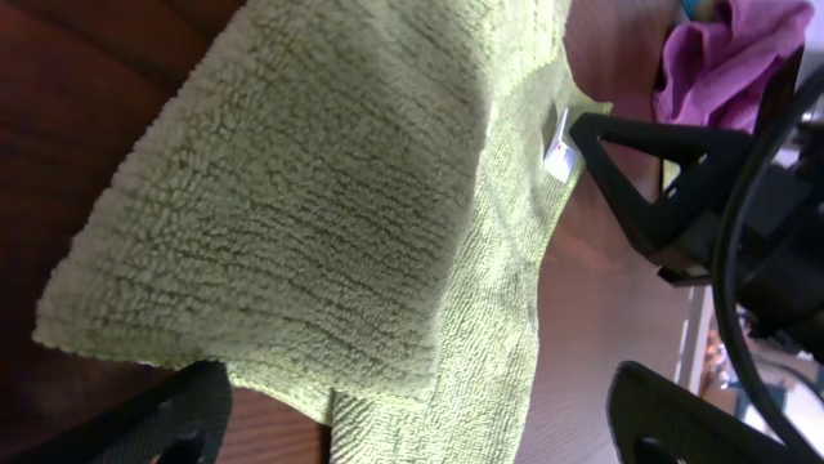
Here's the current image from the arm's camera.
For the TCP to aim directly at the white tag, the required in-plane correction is 8.2 cm to the right and 0.9 cm up.
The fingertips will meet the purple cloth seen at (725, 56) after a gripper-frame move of 27.8 cm to the right, 5.1 cm up and 33.3 cm forward.
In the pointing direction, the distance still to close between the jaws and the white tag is 15.6 cm.
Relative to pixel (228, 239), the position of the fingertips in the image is lower.
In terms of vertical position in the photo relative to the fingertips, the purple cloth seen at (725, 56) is further up.
